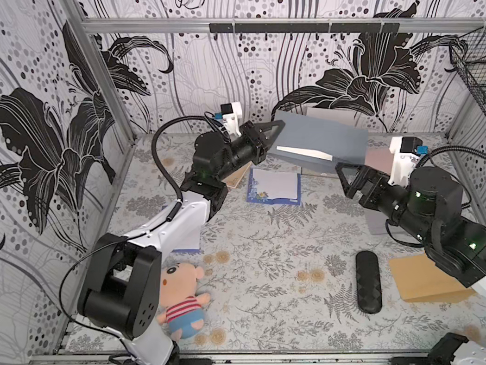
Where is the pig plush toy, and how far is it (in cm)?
(182, 315), 78.1 cm
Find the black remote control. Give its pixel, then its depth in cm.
(367, 261), 90.7 cm
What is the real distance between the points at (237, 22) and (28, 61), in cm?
51.1
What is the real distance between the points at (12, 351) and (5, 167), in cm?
40.0
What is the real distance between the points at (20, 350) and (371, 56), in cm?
117.4
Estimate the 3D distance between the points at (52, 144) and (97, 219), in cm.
31.8
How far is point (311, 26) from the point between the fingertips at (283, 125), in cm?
34.3
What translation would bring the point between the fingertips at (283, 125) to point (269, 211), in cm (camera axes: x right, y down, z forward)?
-3.4, 23.3, 25.3
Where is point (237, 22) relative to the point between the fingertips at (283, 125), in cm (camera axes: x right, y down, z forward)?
-12.1, -30.4, 15.9
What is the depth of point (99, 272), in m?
0.468
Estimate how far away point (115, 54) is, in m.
1.018
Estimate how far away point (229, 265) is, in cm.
92.7
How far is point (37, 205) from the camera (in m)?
0.799
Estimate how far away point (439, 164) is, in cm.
115.4
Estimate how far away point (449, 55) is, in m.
0.993
